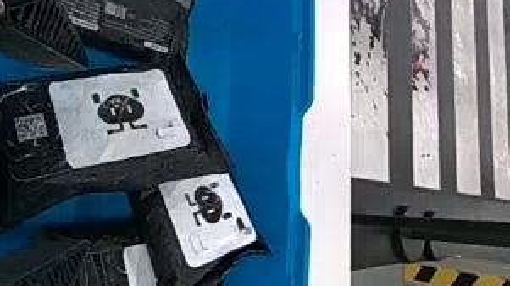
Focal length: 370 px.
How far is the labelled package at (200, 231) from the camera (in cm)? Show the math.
Physical size ≈ 7.1 cm
Opposite edges: (151, 257), (246, 208)
Size in the image = √((246 - 151)² + (257 - 208)²) = 107 px
Depth = focal length × physical size / size in the image = 370 × 7.1 / 107 = 24.6 cm
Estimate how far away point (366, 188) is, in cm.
190.3
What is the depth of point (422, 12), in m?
2.545
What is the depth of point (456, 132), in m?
2.774
